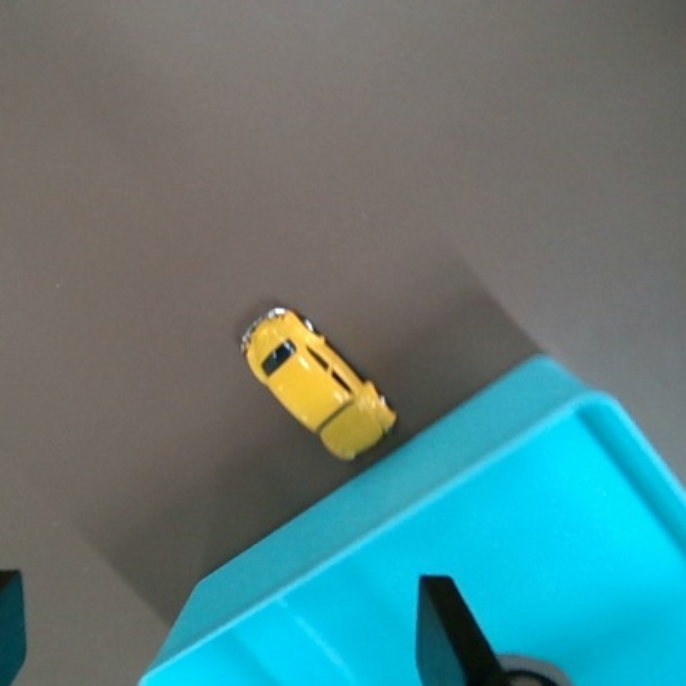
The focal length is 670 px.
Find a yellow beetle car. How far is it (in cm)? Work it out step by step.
Pixel: (291, 359)
Opposite edges: (255, 321), (376, 443)
Span in pixels = sqrt((376 - 255)**2 + (443 - 321)**2) = 172 px
True span ~ 10.9 cm
Depth = focal length * true span / span in pixels = 670 * 10.9 / 172 = 42.5 cm
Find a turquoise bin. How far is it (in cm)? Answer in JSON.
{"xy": [534, 498], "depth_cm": 44.5}
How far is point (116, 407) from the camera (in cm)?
46.3
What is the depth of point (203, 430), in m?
0.460
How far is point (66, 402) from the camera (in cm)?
46.6
